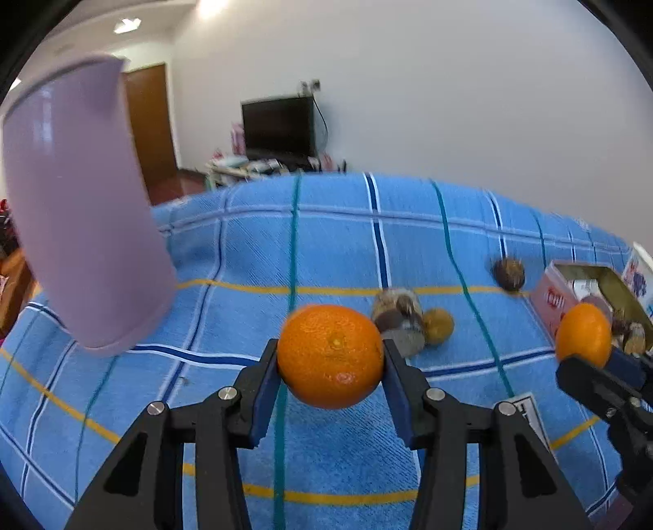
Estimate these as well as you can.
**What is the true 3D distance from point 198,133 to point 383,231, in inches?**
136.9 inches

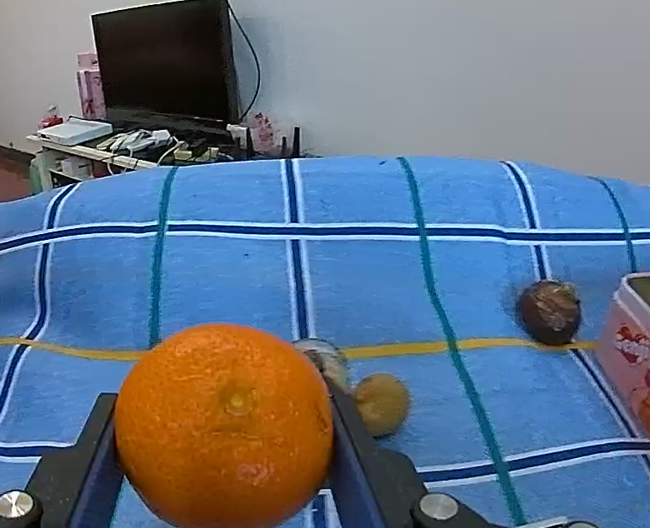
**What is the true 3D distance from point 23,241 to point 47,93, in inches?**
114.5 inches

